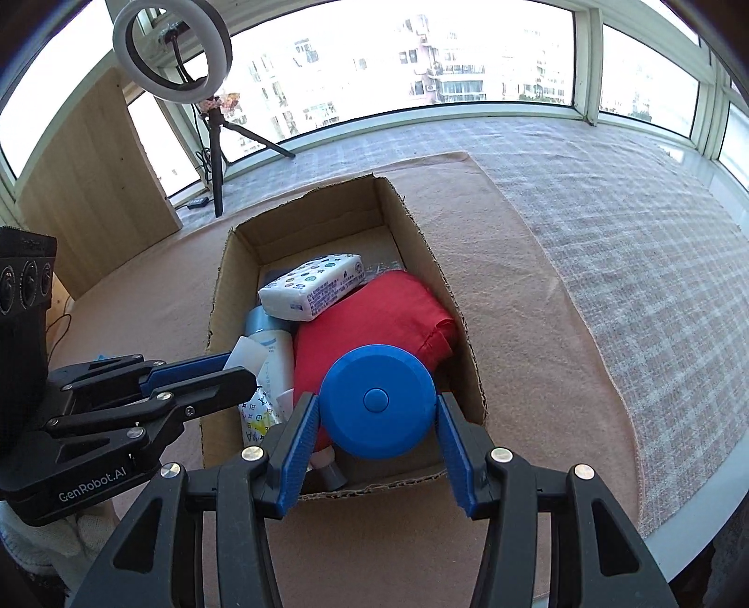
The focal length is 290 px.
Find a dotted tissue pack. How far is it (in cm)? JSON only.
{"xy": [313, 290], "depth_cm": 19.6}
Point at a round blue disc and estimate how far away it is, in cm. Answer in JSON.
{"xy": [379, 401], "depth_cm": 11.5}
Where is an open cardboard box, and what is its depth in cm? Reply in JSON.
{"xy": [217, 299], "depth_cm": 21.7}
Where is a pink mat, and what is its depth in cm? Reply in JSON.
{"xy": [515, 327], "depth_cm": 21.5}
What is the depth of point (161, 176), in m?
0.463
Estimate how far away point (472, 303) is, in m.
0.236
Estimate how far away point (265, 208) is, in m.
0.394
